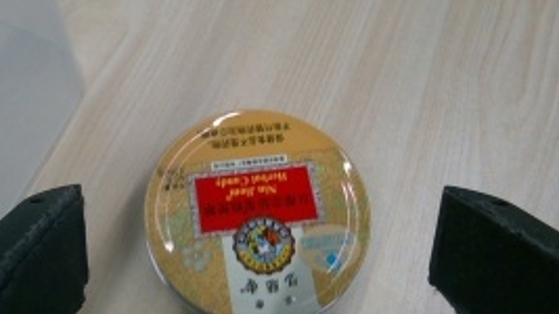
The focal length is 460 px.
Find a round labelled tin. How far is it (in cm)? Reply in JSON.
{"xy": [258, 208], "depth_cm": 14.0}
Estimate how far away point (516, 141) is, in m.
0.180
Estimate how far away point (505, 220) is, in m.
0.078
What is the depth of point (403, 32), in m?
0.199
